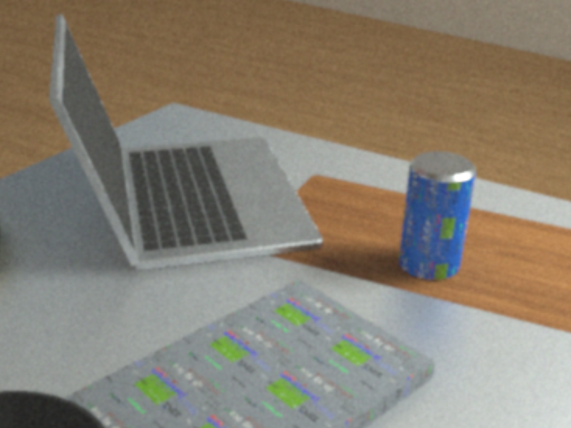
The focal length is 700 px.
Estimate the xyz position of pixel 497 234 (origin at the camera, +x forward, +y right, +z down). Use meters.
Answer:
(0.811, 0.251, 0.024)

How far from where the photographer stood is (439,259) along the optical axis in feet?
2.309

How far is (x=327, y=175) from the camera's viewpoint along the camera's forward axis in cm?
94.8

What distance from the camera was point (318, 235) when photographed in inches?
30.68

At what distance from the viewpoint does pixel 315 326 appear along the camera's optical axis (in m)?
0.624

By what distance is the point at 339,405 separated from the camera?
1.752ft

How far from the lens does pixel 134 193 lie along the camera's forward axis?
2.835 ft

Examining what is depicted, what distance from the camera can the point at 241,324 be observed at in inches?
24.62

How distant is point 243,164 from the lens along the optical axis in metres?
0.945

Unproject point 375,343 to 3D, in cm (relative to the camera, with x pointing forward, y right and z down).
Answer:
(60.2, 8.0, 11.4)

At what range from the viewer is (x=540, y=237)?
2.643ft
